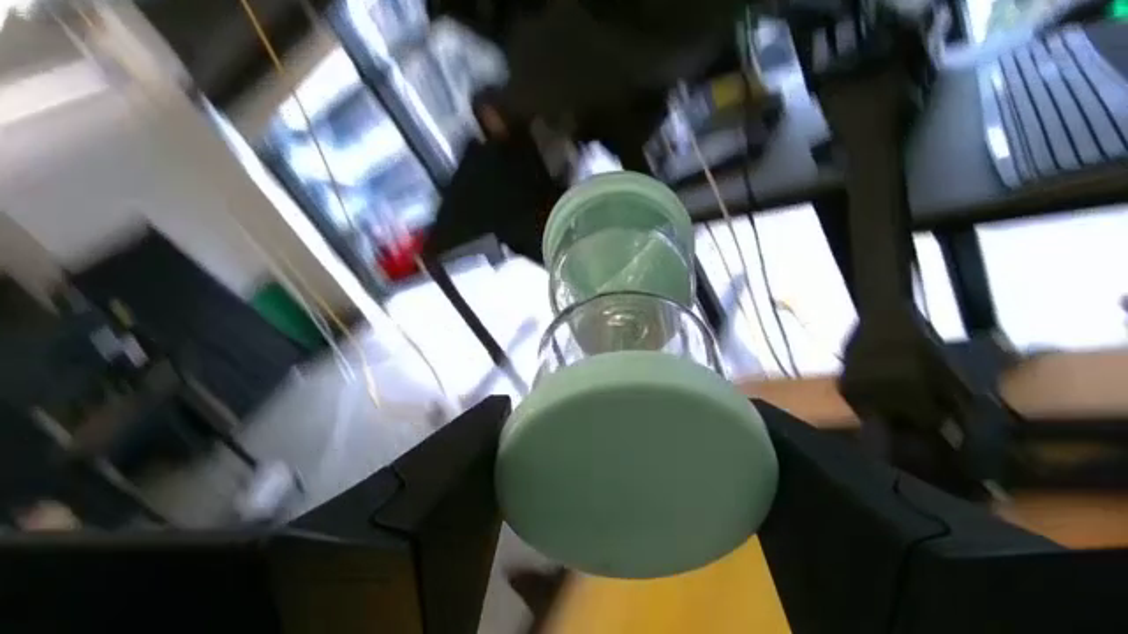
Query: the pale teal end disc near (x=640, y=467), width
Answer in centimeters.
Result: ~4.2 centimeters.
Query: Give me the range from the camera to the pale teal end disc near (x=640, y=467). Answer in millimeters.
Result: ~87 millimeters.
